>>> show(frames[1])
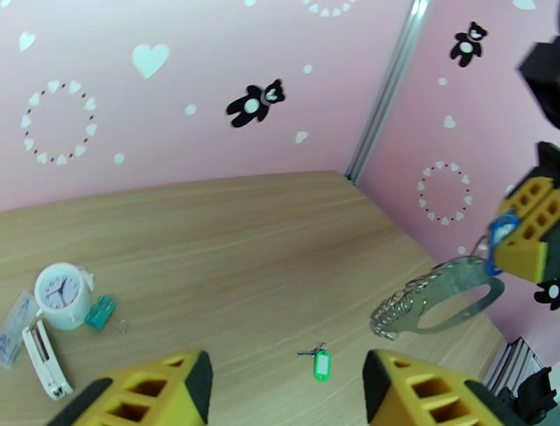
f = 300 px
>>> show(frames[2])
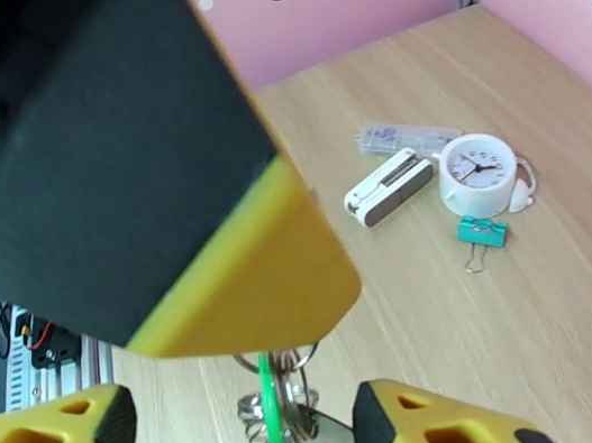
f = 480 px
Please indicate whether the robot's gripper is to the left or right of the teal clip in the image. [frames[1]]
right

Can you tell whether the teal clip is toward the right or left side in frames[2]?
right

